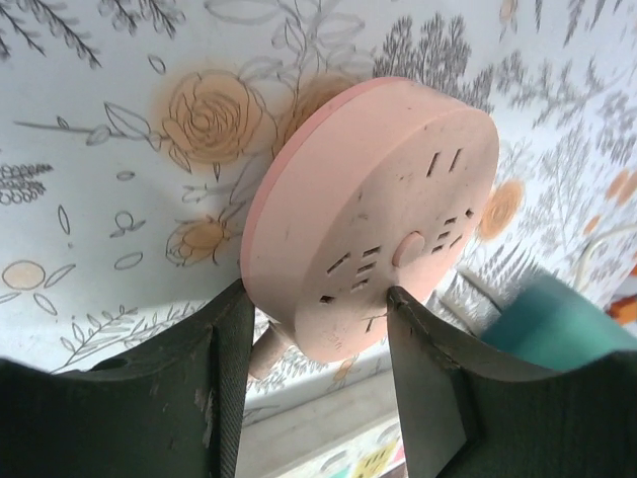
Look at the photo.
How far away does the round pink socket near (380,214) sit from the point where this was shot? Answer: 11.1 centimetres
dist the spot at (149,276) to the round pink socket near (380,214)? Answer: 7.5 centimetres
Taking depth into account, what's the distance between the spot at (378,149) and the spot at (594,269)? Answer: 45.2 centimetres
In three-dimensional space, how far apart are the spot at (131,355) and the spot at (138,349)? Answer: 0.4 centimetres
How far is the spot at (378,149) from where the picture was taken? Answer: 10.0 centimetres
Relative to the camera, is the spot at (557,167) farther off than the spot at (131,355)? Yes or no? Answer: yes
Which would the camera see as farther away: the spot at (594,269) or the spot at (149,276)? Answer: the spot at (594,269)
